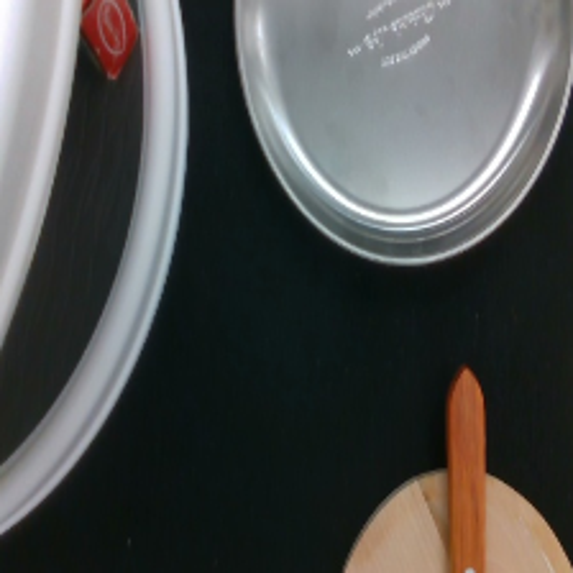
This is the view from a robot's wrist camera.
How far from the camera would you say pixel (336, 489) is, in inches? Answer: 12.4 in
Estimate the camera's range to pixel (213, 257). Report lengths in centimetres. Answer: 31.7 cm
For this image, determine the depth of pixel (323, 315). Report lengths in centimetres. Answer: 31.7 cm
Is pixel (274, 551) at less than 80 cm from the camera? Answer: yes
